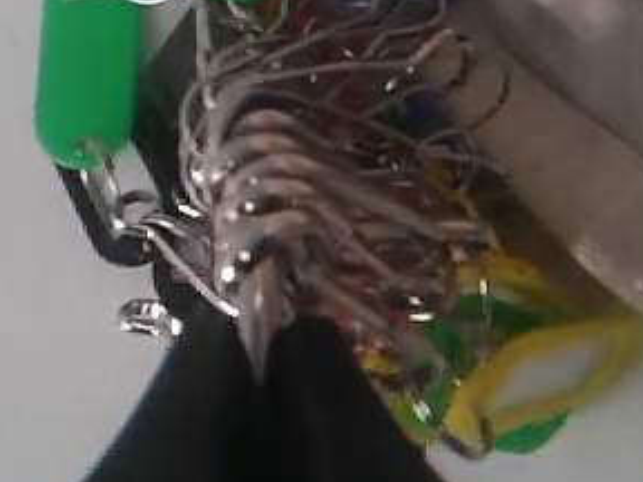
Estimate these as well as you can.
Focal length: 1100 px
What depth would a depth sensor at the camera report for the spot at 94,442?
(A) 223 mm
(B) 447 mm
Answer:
A
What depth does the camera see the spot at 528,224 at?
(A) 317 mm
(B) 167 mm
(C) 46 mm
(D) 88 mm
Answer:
B
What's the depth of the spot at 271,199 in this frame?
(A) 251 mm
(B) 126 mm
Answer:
B
